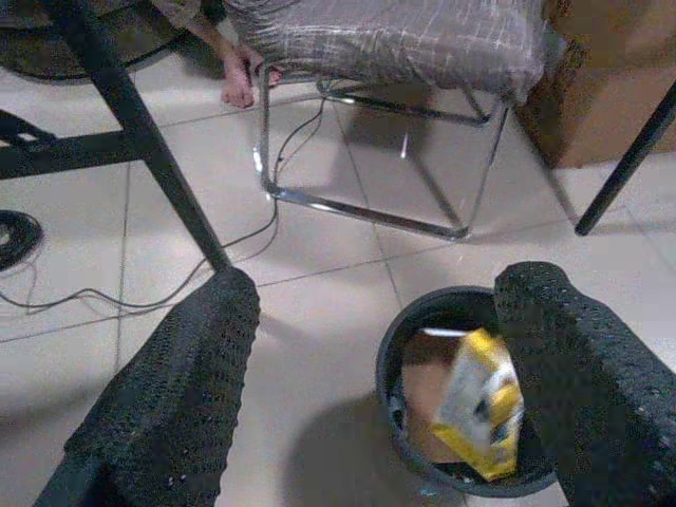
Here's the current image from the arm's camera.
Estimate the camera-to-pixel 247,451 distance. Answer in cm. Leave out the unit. 71.2
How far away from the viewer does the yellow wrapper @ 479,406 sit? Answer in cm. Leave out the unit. 53.8
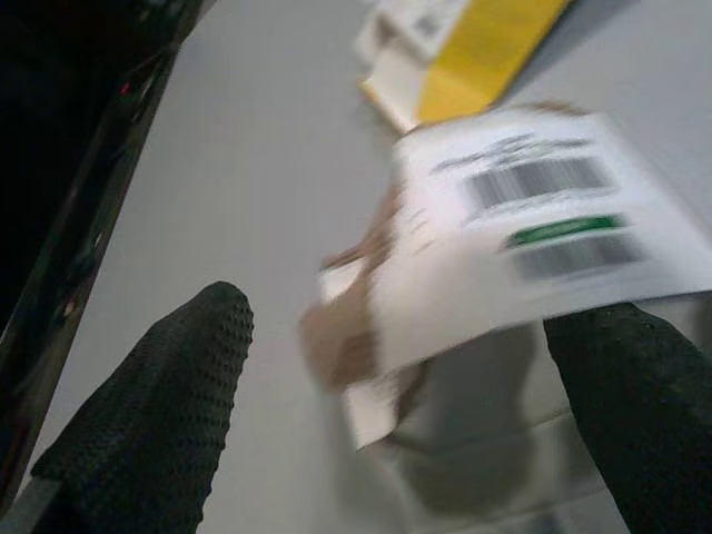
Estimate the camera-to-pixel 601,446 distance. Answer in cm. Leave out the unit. 7.7
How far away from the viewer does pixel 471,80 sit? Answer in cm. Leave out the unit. 19.9
